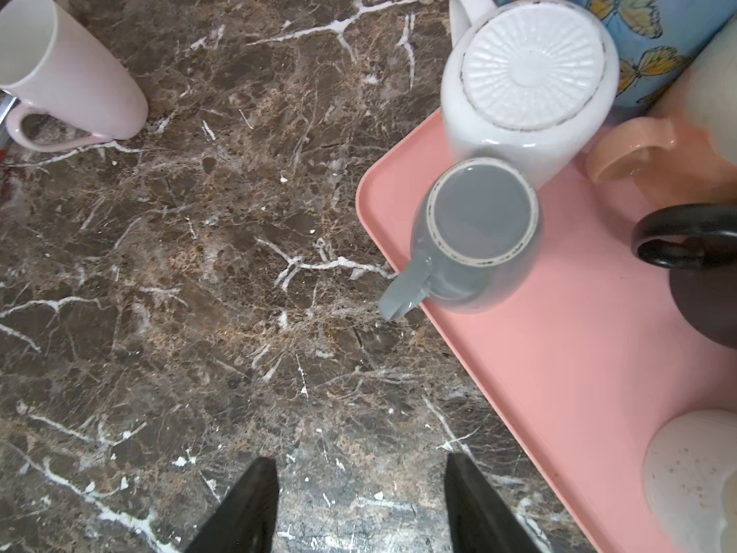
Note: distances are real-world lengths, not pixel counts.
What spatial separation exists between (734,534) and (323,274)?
268mm

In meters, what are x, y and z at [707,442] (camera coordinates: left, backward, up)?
(-0.182, -0.186, -0.083)

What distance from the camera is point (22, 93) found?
27.4 cm

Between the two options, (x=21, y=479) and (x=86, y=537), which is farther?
(x=21, y=479)

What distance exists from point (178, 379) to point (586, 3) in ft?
1.29

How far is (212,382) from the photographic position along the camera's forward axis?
300 millimetres

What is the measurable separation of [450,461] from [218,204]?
31.0 centimetres

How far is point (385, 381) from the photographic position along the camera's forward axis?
26.8 cm

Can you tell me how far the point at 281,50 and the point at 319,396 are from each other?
1.031 feet

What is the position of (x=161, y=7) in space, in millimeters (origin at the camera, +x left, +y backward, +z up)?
(238, -388, 289)

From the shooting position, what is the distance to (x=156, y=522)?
11.50 inches

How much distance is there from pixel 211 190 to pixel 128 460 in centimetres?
24.7

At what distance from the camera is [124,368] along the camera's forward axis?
12.74 inches

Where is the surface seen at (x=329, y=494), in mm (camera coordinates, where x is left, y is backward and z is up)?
(30, -263, -159)

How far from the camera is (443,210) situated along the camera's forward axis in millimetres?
172

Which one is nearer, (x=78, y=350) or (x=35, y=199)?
(x=78, y=350)

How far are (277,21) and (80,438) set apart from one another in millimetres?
433

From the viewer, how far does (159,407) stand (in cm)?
30.9

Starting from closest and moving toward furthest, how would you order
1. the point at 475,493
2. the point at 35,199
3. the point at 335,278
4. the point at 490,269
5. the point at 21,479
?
1. the point at 475,493
2. the point at 490,269
3. the point at 335,278
4. the point at 21,479
5. the point at 35,199

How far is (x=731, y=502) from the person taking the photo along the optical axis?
0.16 meters

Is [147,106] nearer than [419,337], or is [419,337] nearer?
[419,337]

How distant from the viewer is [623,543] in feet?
0.71

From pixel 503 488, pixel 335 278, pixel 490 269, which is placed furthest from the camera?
pixel 335 278
